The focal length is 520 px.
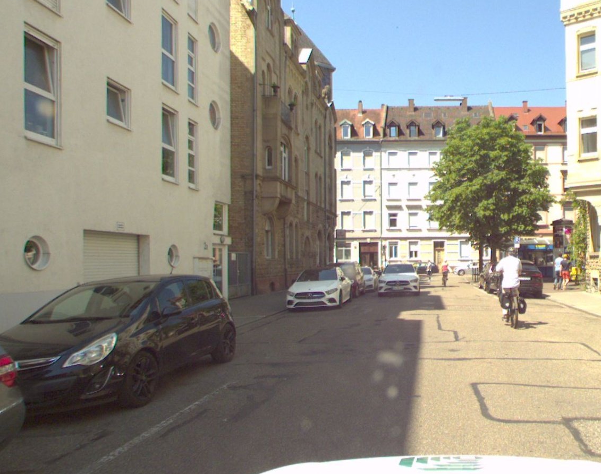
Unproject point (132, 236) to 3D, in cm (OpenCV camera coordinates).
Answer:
(-426, 1, 1569)

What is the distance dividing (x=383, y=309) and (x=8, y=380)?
41.3 feet

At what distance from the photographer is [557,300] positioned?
58.9ft

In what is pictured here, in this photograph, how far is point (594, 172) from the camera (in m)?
18.8

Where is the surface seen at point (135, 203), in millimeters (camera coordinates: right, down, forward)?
(-4064, -857, 15255)

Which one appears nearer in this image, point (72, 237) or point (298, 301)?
point (72, 237)

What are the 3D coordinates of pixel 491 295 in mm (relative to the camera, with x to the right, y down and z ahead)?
(8169, 2453, 20682)

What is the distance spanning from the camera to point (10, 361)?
434 cm

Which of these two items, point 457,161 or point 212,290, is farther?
point 457,161

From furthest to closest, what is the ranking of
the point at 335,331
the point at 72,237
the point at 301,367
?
1. the point at 72,237
2. the point at 335,331
3. the point at 301,367

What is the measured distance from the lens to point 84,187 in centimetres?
1328

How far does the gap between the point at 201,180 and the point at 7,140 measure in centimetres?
797

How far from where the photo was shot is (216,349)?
8.62 meters

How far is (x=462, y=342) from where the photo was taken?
8.80 metres

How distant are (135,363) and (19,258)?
241 inches

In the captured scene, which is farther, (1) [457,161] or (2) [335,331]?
(1) [457,161]

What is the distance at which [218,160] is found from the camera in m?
20.5

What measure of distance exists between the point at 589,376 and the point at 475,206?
25792mm

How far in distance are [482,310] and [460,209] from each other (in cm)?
2228

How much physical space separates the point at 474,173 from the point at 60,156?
24.1m

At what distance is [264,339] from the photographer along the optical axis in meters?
11.2

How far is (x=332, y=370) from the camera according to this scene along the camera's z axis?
7.24m

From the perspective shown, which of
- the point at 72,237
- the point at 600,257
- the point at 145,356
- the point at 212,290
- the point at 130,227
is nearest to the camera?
the point at 145,356
